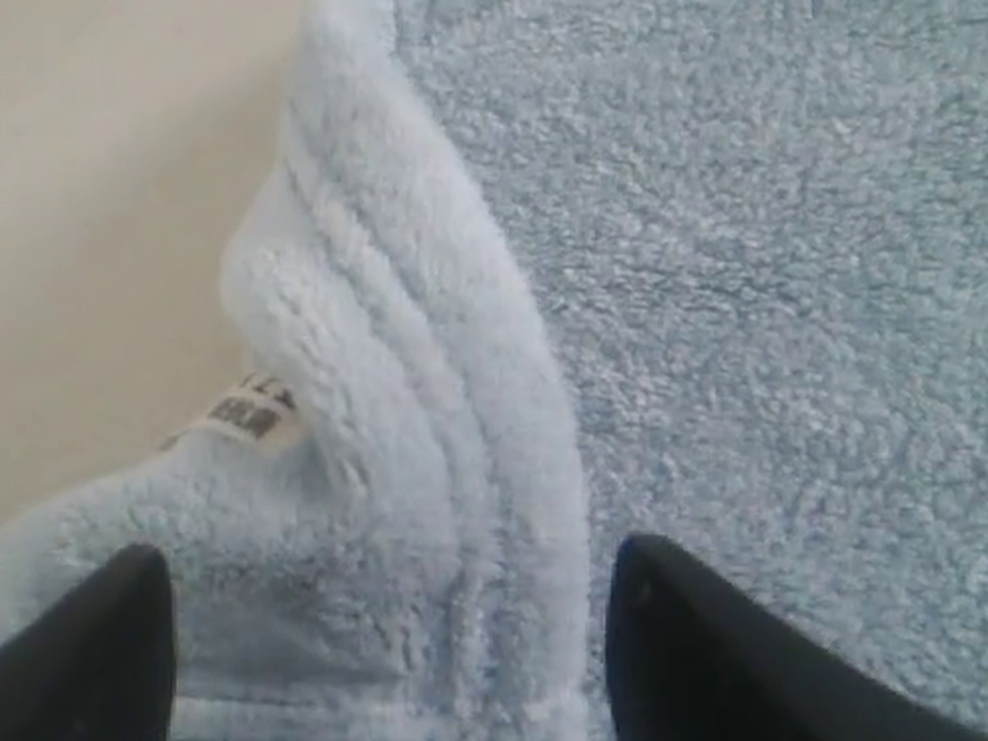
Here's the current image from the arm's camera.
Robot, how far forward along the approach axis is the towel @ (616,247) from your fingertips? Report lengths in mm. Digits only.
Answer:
91
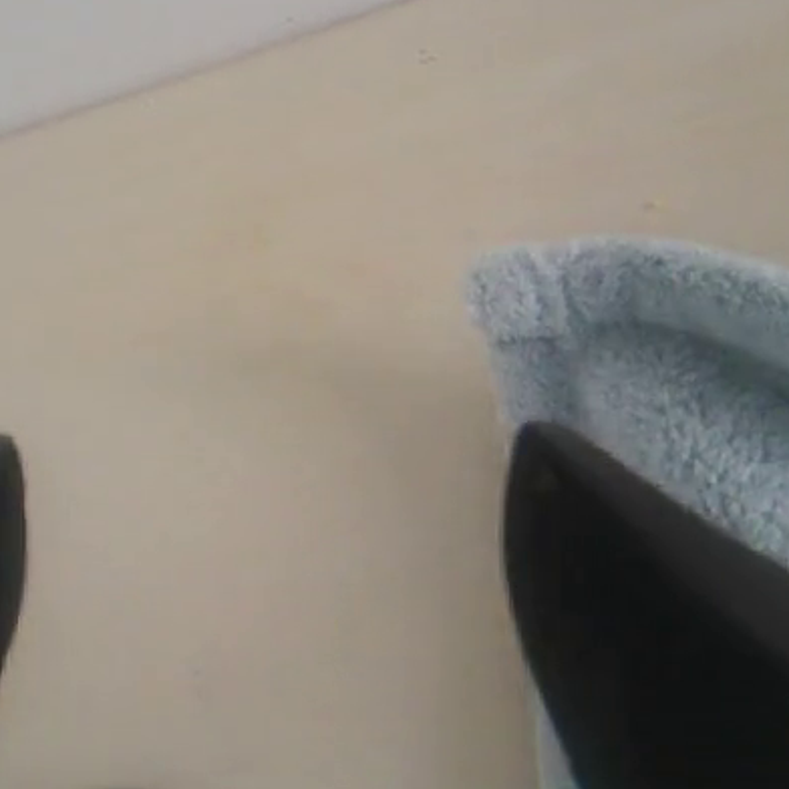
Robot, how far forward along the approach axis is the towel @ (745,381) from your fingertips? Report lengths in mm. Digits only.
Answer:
81
